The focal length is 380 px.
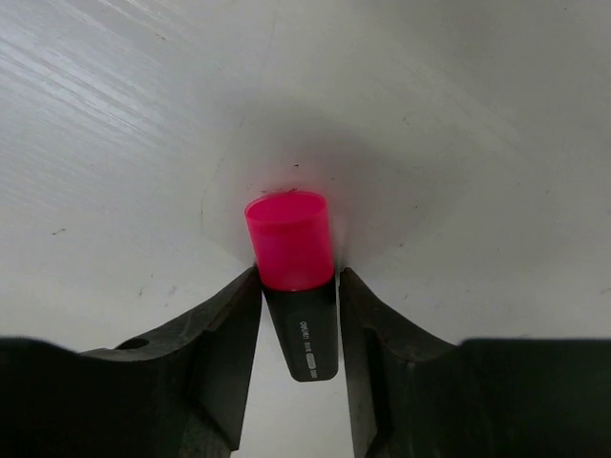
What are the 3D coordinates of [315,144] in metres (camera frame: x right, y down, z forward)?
(0.000, -0.025, 0.115)

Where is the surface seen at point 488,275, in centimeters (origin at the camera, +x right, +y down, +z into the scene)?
(7.3, 2.0, 15.5)

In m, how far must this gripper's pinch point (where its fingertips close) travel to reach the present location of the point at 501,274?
0.084

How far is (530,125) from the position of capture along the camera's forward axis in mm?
113

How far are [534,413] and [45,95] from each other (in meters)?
0.128

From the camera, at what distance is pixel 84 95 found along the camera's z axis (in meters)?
0.103

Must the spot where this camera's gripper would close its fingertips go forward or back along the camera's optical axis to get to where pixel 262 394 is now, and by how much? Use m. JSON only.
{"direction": "forward", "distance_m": 0.063}

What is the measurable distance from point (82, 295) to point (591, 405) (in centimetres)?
17.2

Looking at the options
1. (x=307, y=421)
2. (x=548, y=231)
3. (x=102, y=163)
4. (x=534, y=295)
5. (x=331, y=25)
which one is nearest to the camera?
(x=331, y=25)

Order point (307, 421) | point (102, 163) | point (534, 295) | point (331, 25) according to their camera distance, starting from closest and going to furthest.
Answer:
point (331, 25) < point (102, 163) < point (534, 295) < point (307, 421)

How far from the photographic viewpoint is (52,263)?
142 millimetres

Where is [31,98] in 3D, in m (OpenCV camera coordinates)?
(-0.078, -0.035, 0.103)

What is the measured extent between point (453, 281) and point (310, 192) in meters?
0.076

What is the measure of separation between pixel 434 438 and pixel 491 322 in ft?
0.508

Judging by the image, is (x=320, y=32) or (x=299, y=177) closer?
(x=320, y=32)

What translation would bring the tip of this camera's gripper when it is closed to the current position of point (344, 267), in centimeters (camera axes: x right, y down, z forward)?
(1.8, -0.3, 0.0)

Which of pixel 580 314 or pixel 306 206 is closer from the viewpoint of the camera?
pixel 306 206

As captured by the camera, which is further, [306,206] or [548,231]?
[548,231]

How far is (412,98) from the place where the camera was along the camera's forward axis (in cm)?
10.7

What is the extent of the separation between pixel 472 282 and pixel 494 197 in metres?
0.044

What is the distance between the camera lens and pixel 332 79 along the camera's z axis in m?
0.103

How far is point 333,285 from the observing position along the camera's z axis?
144 mm

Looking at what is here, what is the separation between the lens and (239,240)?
0.138m

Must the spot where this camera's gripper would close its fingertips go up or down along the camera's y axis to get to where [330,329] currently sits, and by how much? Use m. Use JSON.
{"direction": "down", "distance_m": 0.023}

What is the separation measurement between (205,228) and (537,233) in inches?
4.88

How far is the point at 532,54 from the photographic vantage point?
10.0 centimetres

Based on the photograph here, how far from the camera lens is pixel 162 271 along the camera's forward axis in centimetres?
14.7
